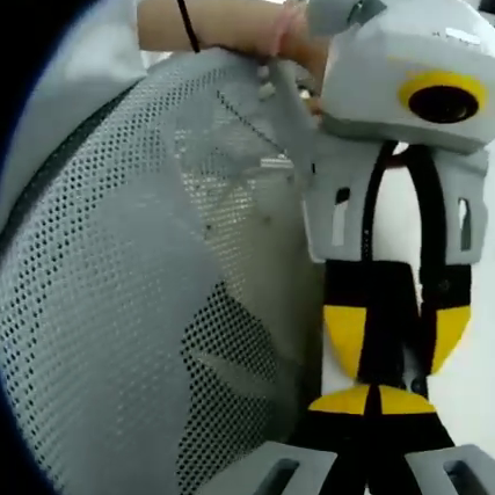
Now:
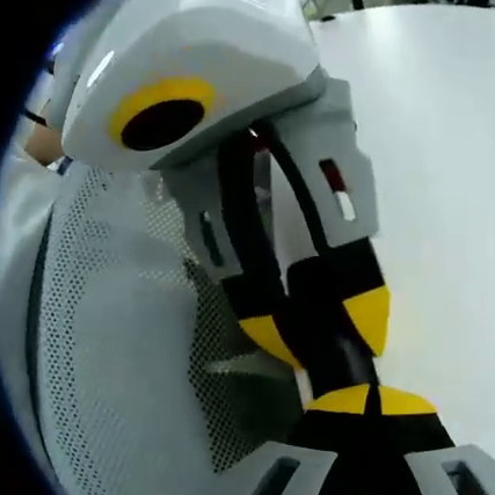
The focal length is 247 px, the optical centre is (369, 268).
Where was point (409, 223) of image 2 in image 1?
hidden
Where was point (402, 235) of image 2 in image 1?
hidden
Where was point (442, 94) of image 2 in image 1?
[488, 178]
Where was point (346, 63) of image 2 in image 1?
hidden
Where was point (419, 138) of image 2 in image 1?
hidden
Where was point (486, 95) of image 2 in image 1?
out of view
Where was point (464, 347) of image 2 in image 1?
[480, 374]
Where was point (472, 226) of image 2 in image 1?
out of view
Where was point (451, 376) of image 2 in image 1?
[467, 396]
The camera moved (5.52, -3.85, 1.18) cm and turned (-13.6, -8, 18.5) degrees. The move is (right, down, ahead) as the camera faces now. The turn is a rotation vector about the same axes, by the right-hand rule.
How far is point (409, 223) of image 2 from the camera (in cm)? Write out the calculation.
In image 1: hidden, so can't triangulate
Estimated depth ≈ 15.9 cm
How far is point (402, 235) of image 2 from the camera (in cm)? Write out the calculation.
In image 1: hidden, so can't triangulate
Estimated depth ≈ 15.7 cm
